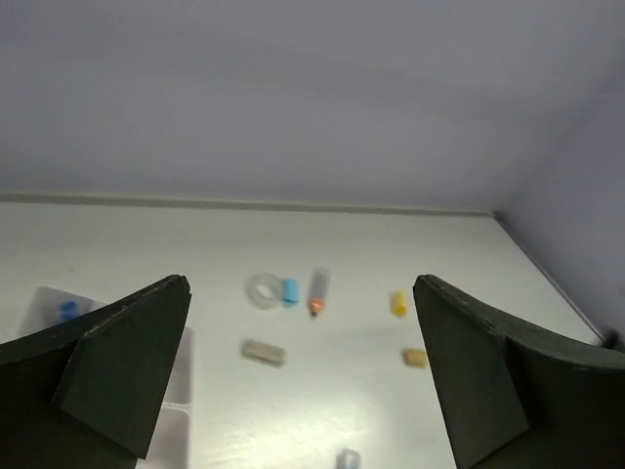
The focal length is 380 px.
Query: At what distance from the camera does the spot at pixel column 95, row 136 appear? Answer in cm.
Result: 57.0cm.
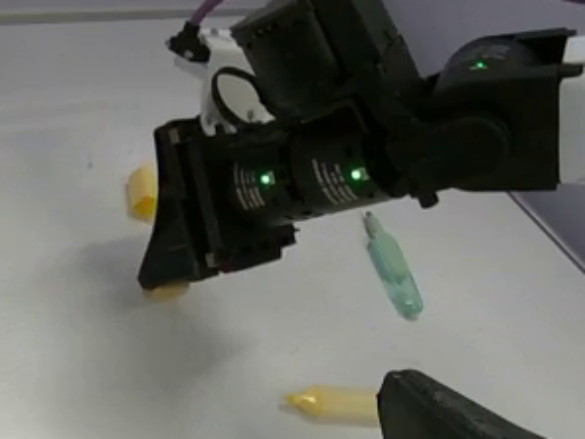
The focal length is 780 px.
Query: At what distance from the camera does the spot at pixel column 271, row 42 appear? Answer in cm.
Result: 39.4cm.
